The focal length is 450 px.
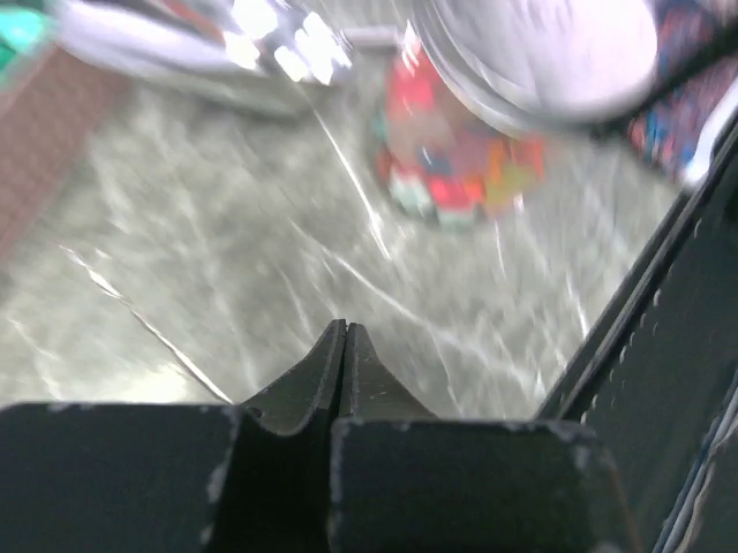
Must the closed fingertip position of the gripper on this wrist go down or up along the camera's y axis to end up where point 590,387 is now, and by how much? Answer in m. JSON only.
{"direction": "down", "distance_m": 0.036}

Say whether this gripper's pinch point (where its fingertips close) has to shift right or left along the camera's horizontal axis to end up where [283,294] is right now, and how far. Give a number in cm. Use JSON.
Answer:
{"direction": "left", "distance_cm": 3.2}

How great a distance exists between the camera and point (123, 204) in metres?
0.200

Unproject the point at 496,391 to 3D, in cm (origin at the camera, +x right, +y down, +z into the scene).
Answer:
(6.1, 5.3, 21.3)

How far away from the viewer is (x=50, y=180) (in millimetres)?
192

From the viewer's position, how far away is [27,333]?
0.178 meters

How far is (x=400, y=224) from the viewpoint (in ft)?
0.740

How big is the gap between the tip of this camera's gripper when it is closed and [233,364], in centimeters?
6.9

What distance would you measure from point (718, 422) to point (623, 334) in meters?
0.064

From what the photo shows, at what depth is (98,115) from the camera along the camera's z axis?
0.671ft

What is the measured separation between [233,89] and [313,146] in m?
0.055

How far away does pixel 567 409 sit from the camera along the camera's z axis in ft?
0.715

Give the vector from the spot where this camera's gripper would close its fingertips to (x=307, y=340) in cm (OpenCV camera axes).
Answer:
(-2.1, 0.9, 5.2)

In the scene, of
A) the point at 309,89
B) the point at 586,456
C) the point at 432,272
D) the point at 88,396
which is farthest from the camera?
the point at 432,272

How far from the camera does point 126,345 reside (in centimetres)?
18.5

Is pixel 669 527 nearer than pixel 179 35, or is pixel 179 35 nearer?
pixel 179 35

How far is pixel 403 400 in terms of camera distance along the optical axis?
0.084 metres

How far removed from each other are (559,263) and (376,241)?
0.100 meters

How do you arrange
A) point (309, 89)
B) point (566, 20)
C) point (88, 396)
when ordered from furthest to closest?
1. point (309, 89)
2. point (88, 396)
3. point (566, 20)

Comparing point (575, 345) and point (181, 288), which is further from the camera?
point (575, 345)

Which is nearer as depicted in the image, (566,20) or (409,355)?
(566,20)

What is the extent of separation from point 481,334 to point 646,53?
130mm

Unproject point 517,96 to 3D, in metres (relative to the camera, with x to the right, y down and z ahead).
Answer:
(0.045, -0.055, 0.135)

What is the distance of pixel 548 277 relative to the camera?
0.772 ft

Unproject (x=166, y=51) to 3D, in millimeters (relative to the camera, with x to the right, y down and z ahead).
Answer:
(-71, -81, 159)

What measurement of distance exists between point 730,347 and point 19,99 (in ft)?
1.144

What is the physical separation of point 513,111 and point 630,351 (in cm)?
15.8
